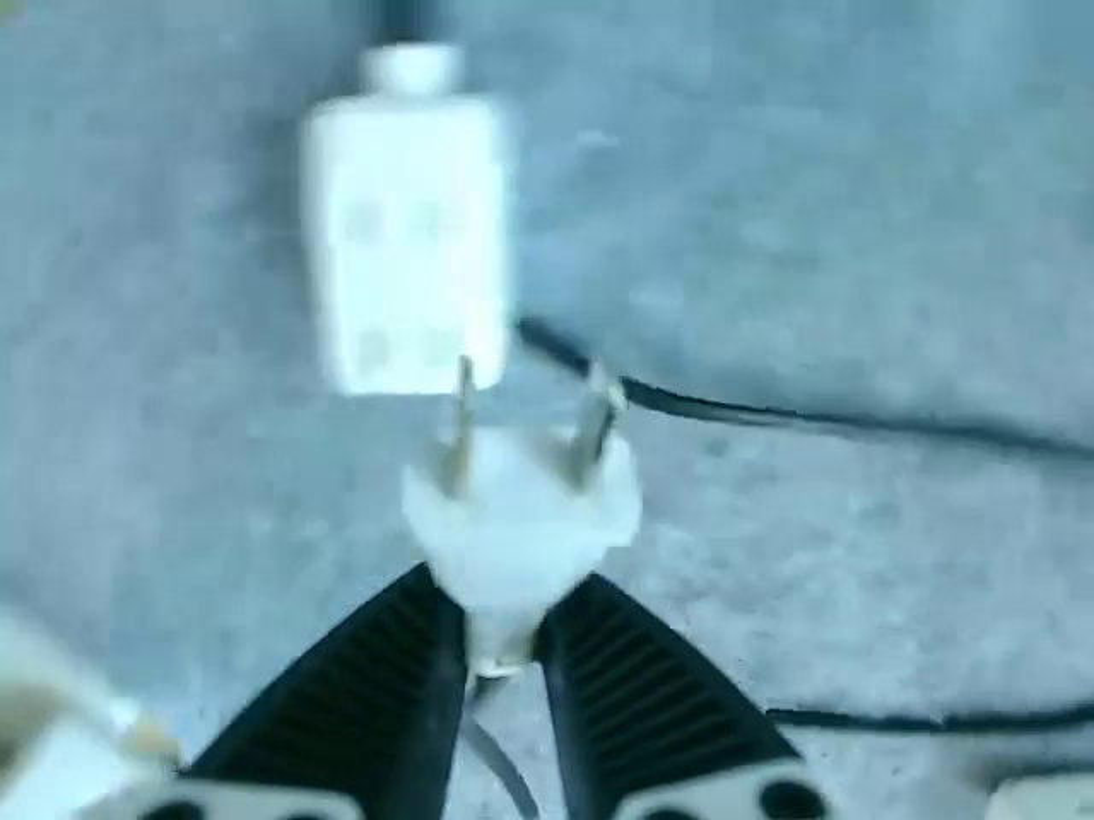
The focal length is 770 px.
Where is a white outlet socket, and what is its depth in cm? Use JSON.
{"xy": [412, 231], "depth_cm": 12.5}
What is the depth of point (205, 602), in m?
0.192
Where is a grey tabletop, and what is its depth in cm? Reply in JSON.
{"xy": [855, 205], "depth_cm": 13.4}
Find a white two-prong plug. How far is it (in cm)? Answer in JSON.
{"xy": [522, 515], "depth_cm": 11.1}
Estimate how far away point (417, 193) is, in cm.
12.3
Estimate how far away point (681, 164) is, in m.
0.133
